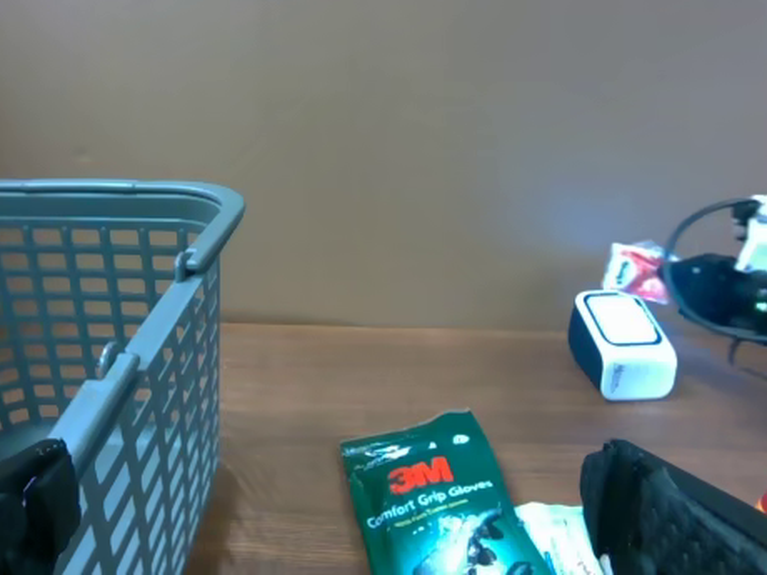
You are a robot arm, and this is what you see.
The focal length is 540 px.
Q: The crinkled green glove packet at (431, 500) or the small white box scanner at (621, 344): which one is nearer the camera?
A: crinkled green glove packet
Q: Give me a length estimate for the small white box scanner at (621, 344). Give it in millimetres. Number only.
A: 145
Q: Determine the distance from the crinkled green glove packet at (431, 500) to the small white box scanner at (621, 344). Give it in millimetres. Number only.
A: 319
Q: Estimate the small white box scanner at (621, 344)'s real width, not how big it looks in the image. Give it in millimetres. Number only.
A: 102
